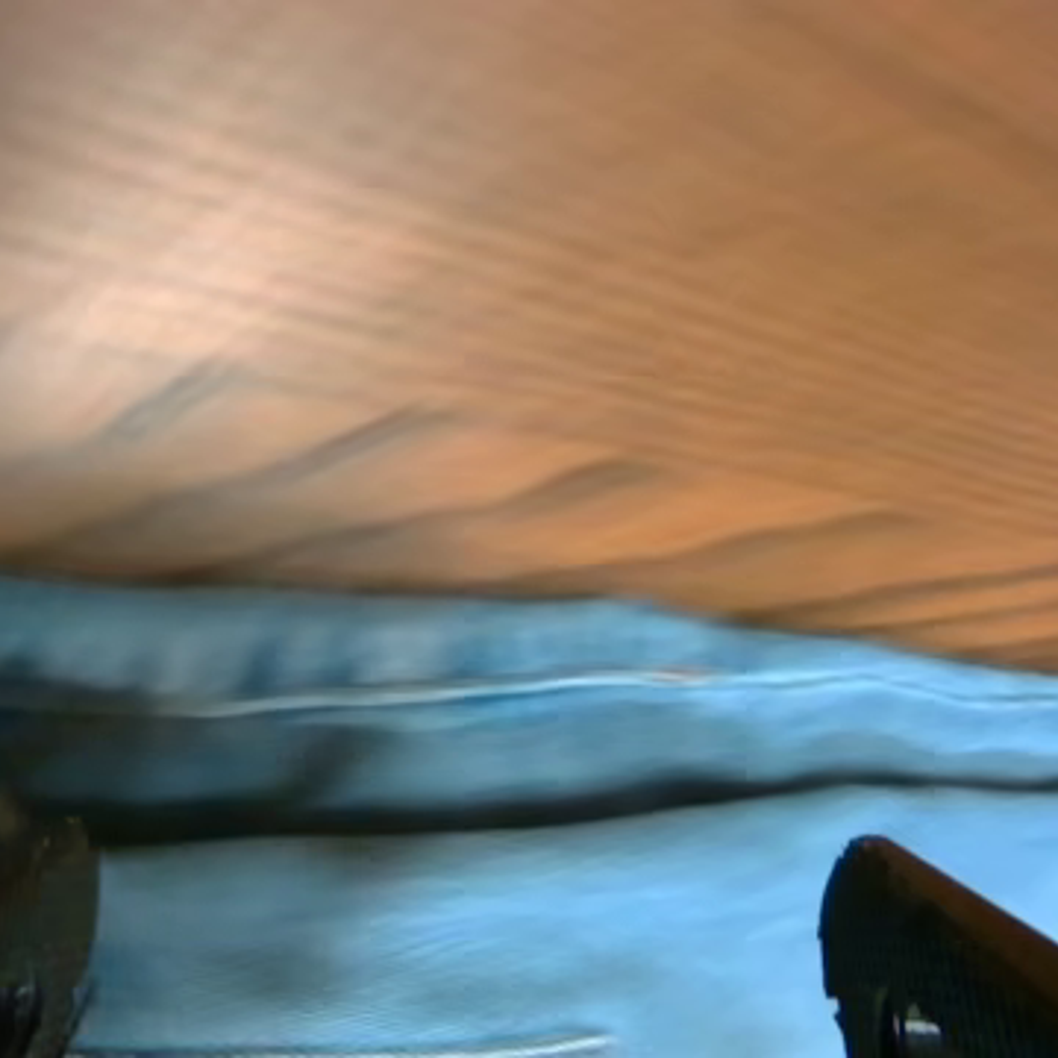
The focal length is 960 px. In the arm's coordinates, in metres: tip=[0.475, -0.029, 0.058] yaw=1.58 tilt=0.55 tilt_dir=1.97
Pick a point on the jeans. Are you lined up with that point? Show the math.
Jeans: at (474, 821)
Where the gripper would land: (254, 647)
Gap right in the picture ≈ 0.042 m
Gap up in the picture ≈ -0.044 m
Picture right, in the arm's axes = (cos(yaw), sin(yaw)) = (cos(1.58), sin(1.58)) = (-0.009, 1.000)
Picture up, in the arm's axes = (-sin(yaw), cos(yaw)) = (-1.000, -0.009)
Move = gap right × picture right + gap up × picture up = 0.042 × (-0.009, 1.000) + (-0.044) × (-1.000, -0.009) = (0.044, 0.042) m
Goal = tip + move = (0.475, -0.029) + (0.044, 0.042) = (0.519, 0.013) m
Length of the move = √(0.044² + 0.042²) = 0.061 m
Lined up (within 0.02 m)? 0.061 ≥ 0.02, so no
